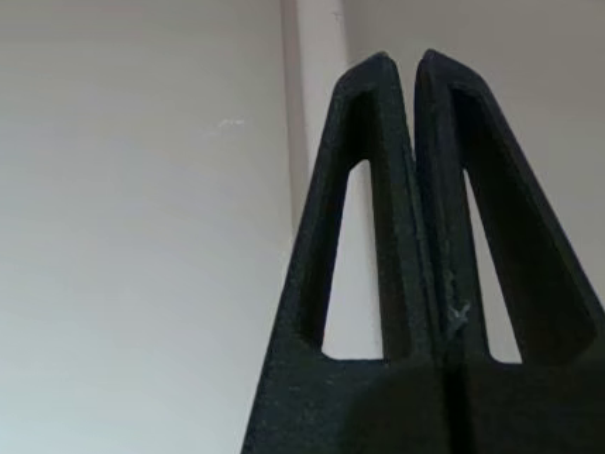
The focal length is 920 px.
Point (72, 230) and point (584, 4): how much farther off is the second one in inches? Round it. Digits only. -> 6
how far away is point (185, 327) from the camera in this shot
Measure in inches. Round it. Digits only. -> 12
What's the camera depth reading for point (34, 412) in inches? Round it. Digits only. -> 11
Judge whether point (240, 37) lies more than 10 in away from the camera. (Y/N) -> Y
What's the distance from my viewpoint to point (98, 117) in inches? Round it. Digits only. -> 14
Please tell me the depth of point (253, 47) as seen from the camera. Measure in inches. Round it. Digits only. -> 15
